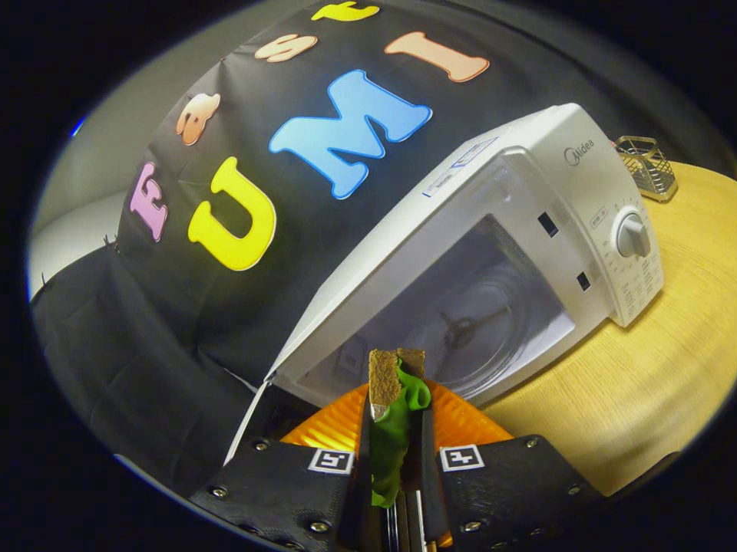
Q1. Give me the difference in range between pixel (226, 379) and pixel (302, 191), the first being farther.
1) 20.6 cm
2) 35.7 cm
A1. 1

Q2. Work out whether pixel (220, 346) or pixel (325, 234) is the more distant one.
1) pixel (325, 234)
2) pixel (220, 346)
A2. 2

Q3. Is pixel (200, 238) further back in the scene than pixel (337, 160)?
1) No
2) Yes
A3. 2

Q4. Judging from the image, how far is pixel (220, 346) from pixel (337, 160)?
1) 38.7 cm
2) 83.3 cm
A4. 2

